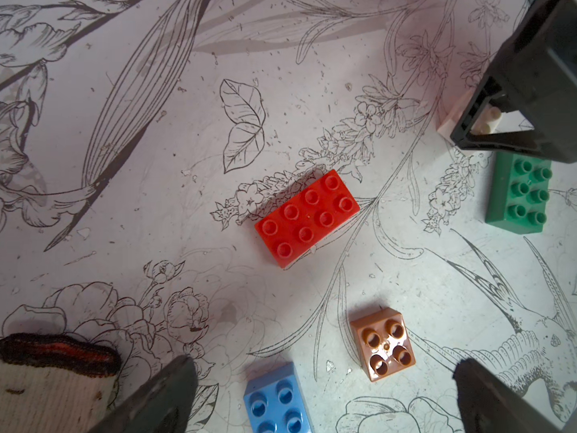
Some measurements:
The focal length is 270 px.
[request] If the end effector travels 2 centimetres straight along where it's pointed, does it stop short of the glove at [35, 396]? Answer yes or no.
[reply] Yes
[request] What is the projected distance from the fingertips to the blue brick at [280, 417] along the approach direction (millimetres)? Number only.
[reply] 29
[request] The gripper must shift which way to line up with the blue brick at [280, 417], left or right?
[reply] left
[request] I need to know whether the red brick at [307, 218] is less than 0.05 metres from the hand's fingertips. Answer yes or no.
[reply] No
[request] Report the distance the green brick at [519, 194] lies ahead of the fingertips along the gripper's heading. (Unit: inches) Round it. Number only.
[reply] 5
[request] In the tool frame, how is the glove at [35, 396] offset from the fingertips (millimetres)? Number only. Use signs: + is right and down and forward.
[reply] (-165, 63, 31)
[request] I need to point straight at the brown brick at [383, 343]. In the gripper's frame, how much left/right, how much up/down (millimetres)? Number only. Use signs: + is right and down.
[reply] (35, 53)
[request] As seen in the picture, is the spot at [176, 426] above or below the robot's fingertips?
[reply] Below
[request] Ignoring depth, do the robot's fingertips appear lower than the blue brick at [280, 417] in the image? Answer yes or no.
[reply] No
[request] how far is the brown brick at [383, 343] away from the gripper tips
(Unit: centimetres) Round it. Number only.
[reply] 8
